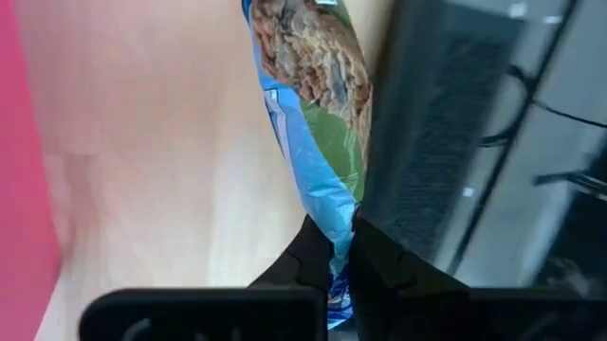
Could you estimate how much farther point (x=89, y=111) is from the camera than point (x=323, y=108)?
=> Approx. 4.1 cm.
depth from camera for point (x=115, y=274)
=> Approx. 14.5 cm.
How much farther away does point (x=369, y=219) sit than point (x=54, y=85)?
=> Approx. 4.7 cm.
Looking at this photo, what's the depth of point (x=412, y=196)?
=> Approx. 15.8 cm.
